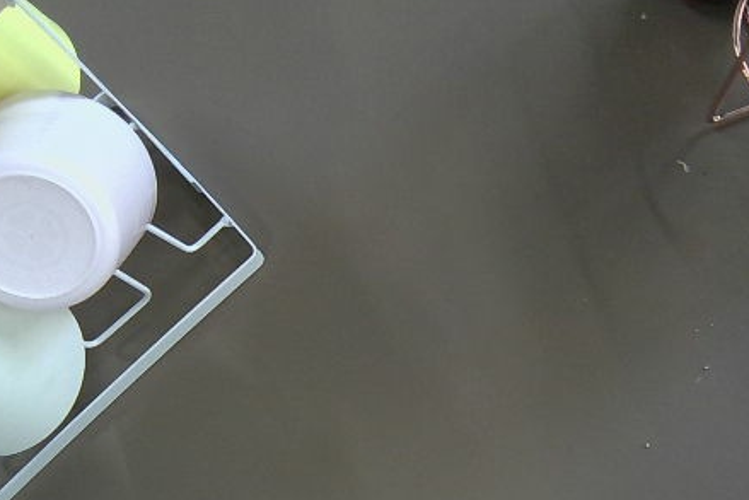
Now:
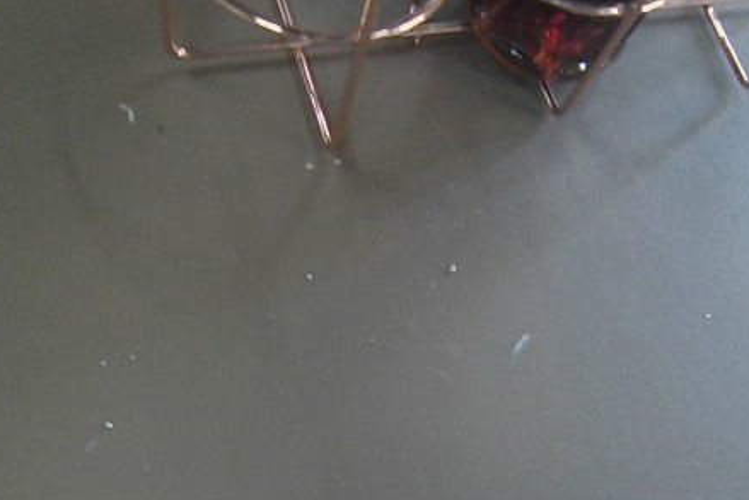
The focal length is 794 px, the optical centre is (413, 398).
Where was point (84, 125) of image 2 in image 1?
[659, 179]
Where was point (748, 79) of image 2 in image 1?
out of view
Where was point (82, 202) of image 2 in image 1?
[667, 230]
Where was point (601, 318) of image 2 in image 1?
out of view
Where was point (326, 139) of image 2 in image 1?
out of view
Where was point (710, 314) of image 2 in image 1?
out of view
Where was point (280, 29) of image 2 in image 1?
out of view
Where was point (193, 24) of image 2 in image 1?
[713, 94]
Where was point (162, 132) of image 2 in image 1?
[706, 175]
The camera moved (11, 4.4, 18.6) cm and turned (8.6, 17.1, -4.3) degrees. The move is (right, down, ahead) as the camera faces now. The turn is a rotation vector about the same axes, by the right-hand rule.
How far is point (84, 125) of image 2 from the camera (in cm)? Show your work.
Match in image 1: (659, 179)
Lens distortion: small
With the camera's turn undone = (659, 179) rotated by (-8.6, -17.1, 4.3) degrees = (421, 320)
Parallax in x = 421 - 84 = 337 px
Pixels from centre = 421 - 413 = 8 px
Depth = (focal length * move right - pixels from centre * move ahead) / parallax = (794 * 11 - 8 * 18.6) / 337 = (8734 - 148.8) / 337 = 8585.2 / 337 = 25.5 cm
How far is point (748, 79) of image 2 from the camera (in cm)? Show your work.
Match in image 1: out of view, so can't triangulate
Depth by eye ≈ 32.8 cm
